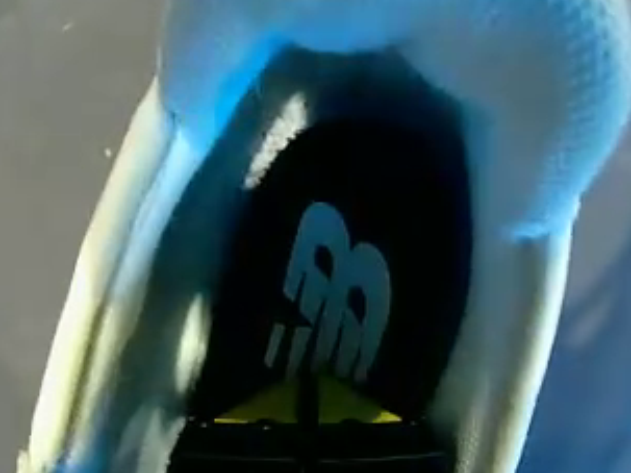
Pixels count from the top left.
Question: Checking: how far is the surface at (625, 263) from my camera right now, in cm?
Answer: Approx. 15.0cm

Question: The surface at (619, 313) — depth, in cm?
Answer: Approx. 15.0cm

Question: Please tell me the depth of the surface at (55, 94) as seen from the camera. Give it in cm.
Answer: Approx. 13.5cm

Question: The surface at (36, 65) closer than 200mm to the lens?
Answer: Yes

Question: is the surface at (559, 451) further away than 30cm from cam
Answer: No

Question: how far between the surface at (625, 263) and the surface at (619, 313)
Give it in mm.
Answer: Approx. 21mm

